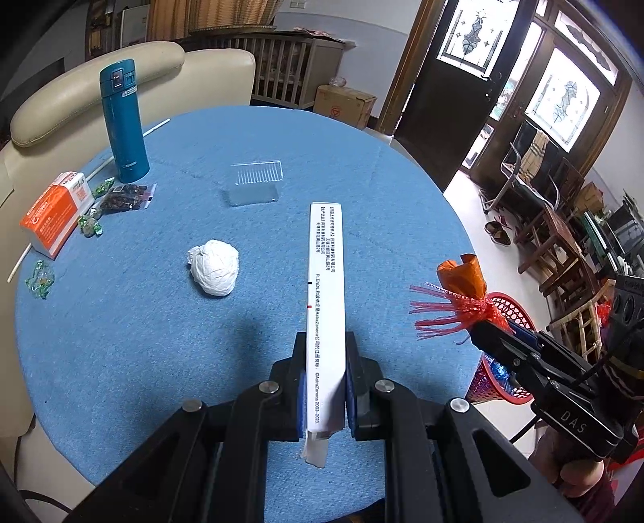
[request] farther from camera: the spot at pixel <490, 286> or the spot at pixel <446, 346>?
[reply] The spot at pixel <490, 286>.
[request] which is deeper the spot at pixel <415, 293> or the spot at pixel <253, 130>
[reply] The spot at pixel <253, 130>.
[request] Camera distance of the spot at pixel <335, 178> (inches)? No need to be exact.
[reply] 16 inches.
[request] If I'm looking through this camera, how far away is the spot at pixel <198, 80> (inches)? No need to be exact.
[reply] 20 inches.
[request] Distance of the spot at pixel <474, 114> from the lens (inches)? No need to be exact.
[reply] 47 inches.
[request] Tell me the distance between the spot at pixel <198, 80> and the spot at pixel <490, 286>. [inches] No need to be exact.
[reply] 67 inches.
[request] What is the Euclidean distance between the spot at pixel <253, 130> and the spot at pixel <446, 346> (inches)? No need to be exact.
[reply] 22 inches.
